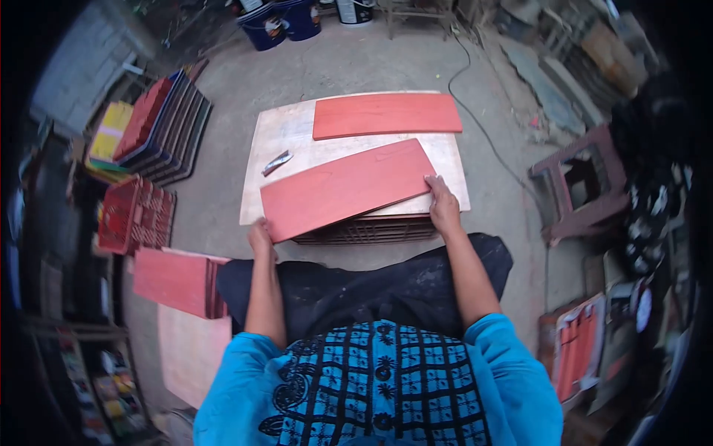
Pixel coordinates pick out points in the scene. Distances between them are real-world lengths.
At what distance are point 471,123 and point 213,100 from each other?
62.78 inches

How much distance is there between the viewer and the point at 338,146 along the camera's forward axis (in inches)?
22.99

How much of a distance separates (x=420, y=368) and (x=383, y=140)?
0.530 metres

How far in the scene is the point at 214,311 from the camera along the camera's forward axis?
457 millimetres

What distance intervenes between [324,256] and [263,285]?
0.456 meters

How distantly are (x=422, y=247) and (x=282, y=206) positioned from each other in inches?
21.23

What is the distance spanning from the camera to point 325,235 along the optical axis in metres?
0.730

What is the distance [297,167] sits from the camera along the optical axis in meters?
0.589

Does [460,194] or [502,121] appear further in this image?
[502,121]

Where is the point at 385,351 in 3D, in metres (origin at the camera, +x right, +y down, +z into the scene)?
(0.032, 0.149, 0.245)

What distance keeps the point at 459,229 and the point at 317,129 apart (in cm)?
45.3

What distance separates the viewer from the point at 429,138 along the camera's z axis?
56.4 centimetres

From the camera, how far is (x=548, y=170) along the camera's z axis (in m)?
0.673

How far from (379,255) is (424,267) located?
0.345 metres

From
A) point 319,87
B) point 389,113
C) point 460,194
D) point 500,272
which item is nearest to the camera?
point 500,272

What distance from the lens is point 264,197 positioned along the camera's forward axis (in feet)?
1.676

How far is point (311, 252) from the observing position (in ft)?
2.789

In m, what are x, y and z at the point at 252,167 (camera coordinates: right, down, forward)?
(-0.317, -0.180, 0.604)

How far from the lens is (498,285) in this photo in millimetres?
406

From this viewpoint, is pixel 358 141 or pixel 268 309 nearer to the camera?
pixel 268 309

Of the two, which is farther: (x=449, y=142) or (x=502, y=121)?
(x=502, y=121)

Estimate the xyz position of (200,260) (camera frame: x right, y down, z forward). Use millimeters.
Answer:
(-379, 76, 443)

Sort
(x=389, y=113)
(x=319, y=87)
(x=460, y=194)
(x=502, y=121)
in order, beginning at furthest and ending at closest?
1. (x=319, y=87)
2. (x=502, y=121)
3. (x=389, y=113)
4. (x=460, y=194)
